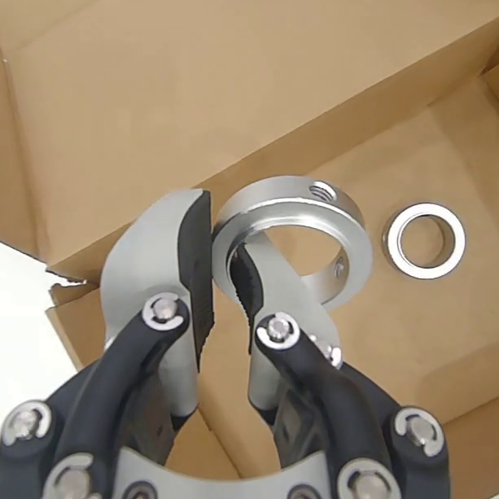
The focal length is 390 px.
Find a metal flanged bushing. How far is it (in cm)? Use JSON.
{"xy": [453, 232], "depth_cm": 25.2}
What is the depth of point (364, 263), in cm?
12.5
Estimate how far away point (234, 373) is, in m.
0.28
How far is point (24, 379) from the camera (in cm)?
30.4
